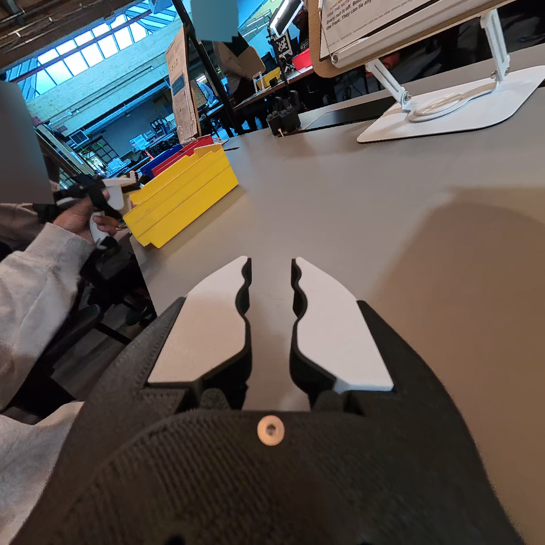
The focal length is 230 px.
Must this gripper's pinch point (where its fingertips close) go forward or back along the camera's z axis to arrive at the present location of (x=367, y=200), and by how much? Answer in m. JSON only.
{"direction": "forward", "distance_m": 0.163}

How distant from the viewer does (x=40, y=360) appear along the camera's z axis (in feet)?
1.28

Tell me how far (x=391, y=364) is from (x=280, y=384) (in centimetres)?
14.1

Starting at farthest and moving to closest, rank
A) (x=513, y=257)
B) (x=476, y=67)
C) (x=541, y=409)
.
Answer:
(x=476, y=67), (x=513, y=257), (x=541, y=409)

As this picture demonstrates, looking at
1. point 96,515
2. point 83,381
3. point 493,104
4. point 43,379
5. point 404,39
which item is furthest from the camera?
point 83,381

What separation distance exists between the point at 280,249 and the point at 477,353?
230 millimetres

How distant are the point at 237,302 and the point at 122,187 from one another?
1.751ft

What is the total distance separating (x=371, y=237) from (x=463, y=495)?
24.2 cm

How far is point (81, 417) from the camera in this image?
0.06m

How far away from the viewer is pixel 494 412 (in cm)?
12.5

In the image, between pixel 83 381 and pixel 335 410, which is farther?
pixel 83 381

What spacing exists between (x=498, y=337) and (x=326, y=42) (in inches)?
17.52

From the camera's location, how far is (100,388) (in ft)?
0.20

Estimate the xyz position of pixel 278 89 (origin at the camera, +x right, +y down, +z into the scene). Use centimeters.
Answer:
(6.4, -184.7, 230.8)

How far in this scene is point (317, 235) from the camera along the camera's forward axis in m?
0.30

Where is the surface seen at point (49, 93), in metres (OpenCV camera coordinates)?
(-4.741, -3.806, 4.862)

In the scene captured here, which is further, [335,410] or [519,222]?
[519,222]

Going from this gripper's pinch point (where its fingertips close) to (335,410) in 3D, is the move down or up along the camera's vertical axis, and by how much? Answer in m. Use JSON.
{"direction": "down", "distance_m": 0.042}

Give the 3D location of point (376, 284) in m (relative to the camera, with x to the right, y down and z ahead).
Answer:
(0.097, 0.012, 0.214)

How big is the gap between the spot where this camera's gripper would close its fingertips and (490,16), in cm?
38.7

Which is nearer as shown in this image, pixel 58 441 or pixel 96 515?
pixel 96 515

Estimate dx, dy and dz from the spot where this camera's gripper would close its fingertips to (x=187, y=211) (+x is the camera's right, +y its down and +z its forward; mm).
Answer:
(-205, -140, 405)

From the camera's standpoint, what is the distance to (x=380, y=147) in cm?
39.5

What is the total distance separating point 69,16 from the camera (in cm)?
409.0

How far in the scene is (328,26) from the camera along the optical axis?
0.35 meters

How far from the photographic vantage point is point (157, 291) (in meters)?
0.41

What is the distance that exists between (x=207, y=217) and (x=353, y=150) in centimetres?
34.9
